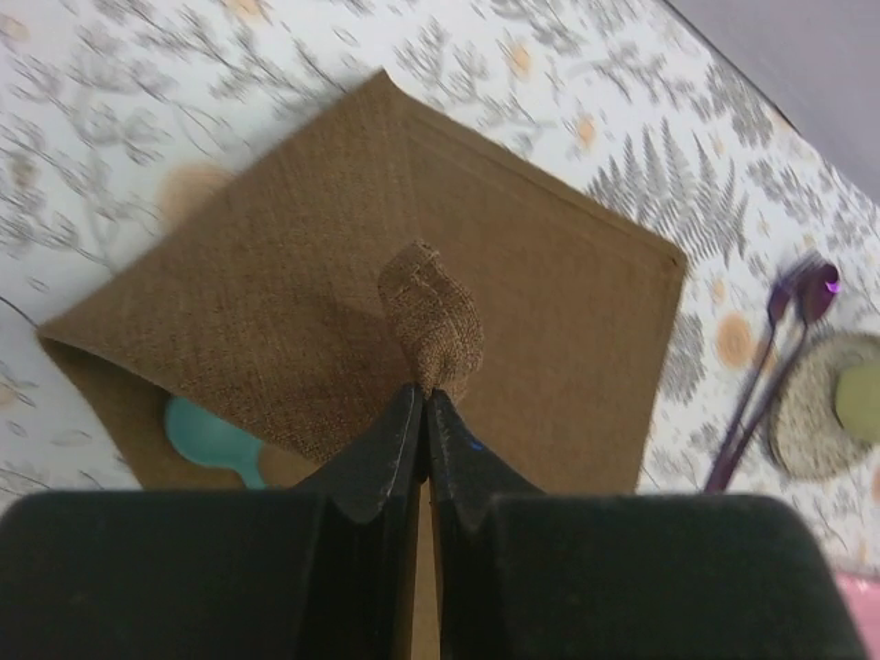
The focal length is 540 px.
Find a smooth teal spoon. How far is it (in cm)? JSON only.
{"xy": [202, 439], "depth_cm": 21.8}
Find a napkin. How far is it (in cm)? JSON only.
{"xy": [194, 316], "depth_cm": 18.8}
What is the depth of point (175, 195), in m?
0.220
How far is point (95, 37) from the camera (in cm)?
20.6
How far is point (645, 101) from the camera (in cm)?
34.2
